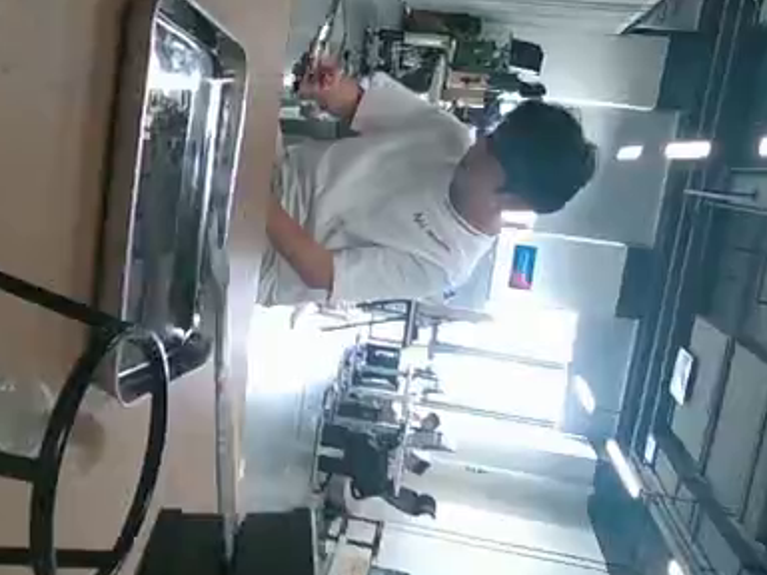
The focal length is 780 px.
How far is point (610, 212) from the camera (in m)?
5.73
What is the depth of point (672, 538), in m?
5.16
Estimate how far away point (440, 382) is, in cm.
608.7
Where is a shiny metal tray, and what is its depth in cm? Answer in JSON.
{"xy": [182, 88], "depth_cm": 55.9}
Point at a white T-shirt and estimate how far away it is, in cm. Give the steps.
Location: (368, 192)
Edges: (365, 89), (378, 298)
Size in the image = √((378 - 365)² + (298 - 89)²) = 209 px
Physical size ≈ 47.1 cm
Depth = focal length × physical size / size in the image = 780 × 47.1 / 209 = 175.8 cm
